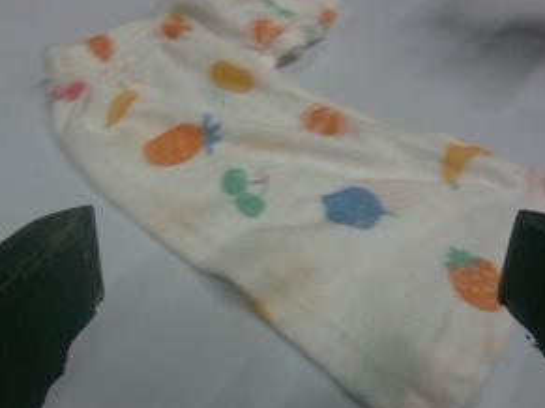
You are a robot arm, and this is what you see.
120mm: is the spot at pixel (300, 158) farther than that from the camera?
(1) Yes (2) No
1
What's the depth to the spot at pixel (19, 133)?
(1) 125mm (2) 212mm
2
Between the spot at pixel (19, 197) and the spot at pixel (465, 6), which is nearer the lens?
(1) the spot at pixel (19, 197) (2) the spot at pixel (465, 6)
1
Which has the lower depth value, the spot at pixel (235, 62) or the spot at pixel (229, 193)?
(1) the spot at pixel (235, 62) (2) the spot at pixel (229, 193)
2
